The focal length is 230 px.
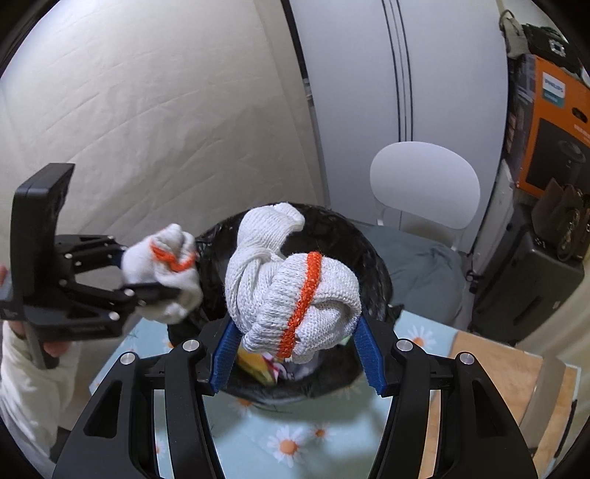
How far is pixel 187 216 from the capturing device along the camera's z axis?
0.540 metres

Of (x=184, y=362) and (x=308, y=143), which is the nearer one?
(x=184, y=362)

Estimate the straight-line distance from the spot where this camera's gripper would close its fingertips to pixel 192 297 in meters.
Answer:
0.103

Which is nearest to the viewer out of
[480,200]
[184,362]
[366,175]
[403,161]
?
[184,362]

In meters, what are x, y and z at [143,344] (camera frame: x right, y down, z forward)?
(-0.340, 0.224, 0.395)

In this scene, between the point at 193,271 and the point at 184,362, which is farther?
the point at 193,271

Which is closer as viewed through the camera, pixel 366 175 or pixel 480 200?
pixel 480 200

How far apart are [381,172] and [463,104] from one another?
555 mm

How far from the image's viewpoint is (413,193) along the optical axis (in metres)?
0.697

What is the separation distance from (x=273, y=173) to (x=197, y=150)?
1.014 ft

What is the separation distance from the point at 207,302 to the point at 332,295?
25.2cm

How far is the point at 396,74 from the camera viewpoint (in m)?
0.709

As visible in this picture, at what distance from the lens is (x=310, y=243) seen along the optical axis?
0.336 meters

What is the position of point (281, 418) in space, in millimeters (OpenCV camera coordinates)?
(-19, 256, 264)

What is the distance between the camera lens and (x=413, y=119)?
82.6 centimetres

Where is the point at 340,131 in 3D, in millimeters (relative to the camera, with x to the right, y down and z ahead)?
(247, -614, 1102)

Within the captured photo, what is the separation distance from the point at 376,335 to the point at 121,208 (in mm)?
527

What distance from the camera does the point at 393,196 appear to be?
2.481ft

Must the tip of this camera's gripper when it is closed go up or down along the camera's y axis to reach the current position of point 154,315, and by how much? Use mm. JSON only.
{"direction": "down", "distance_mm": 24}

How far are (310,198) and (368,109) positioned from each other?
54.0cm

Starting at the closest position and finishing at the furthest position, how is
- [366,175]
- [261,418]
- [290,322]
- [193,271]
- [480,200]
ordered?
[290,322] < [193,271] < [261,418] < [480,200] < [366,175]

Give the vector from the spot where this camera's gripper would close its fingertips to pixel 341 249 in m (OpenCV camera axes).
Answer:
(0.061, -0.031, 0.163)

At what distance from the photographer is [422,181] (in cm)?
65.2

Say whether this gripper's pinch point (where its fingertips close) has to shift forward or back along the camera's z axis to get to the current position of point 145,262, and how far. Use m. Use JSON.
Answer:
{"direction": "forward", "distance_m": 0.032}

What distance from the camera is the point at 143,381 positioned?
0.055 m

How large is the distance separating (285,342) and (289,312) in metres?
0.014

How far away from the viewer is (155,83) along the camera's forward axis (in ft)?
1.180
